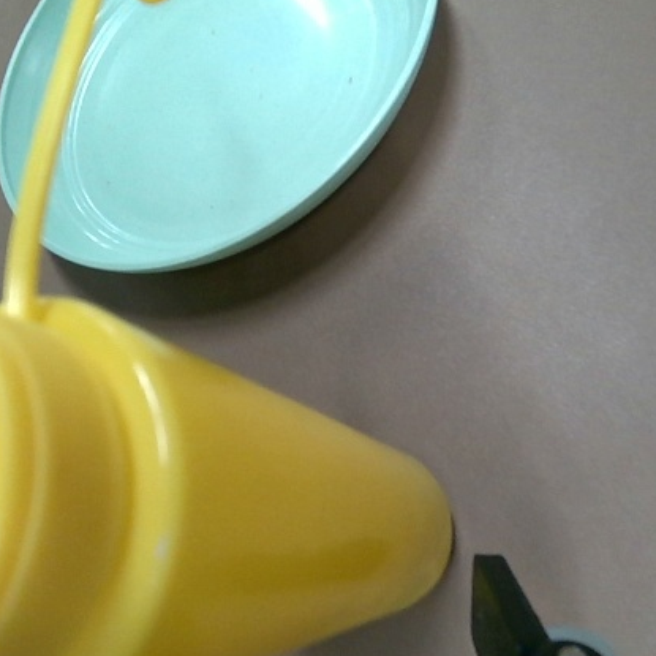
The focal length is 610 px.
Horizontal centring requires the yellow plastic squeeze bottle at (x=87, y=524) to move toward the right.
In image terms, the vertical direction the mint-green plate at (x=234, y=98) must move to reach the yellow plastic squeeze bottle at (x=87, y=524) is down.
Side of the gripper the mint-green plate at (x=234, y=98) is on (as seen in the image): left
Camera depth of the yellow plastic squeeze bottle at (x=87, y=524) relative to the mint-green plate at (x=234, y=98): closer.
